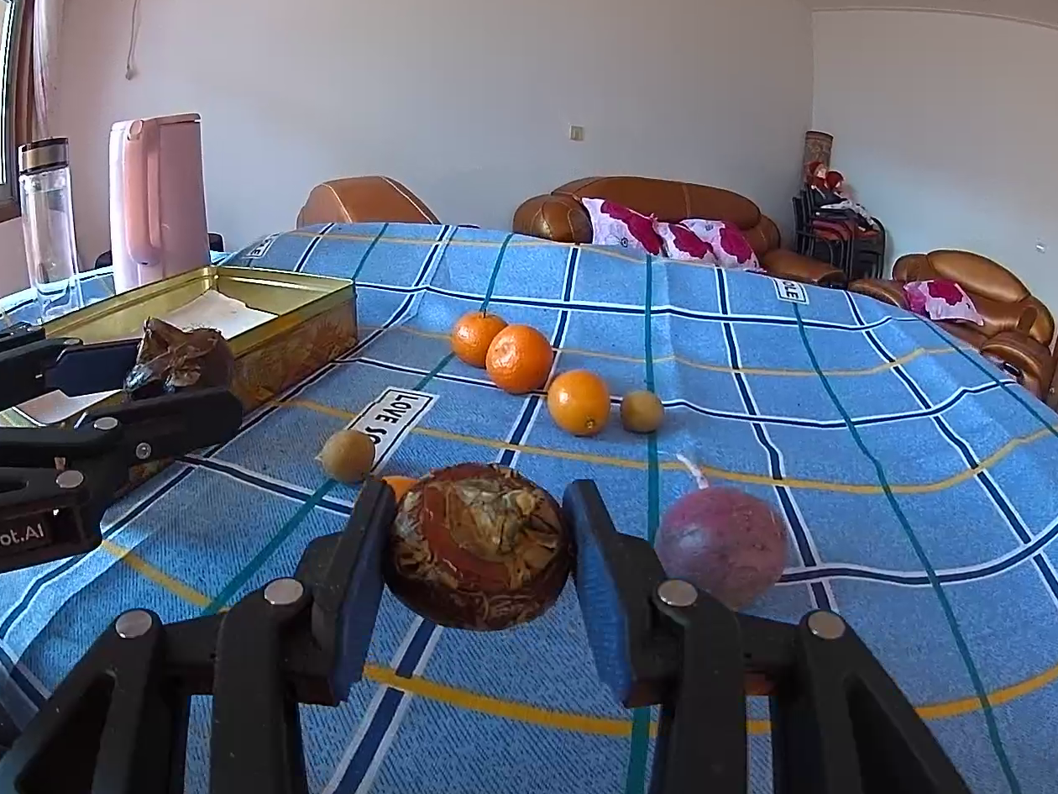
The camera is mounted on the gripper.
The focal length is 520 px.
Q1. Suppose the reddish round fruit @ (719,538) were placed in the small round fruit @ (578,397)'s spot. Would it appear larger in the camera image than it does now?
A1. no

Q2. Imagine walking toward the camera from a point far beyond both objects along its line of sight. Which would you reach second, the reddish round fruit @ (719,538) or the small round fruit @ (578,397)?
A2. the reddish round fruit

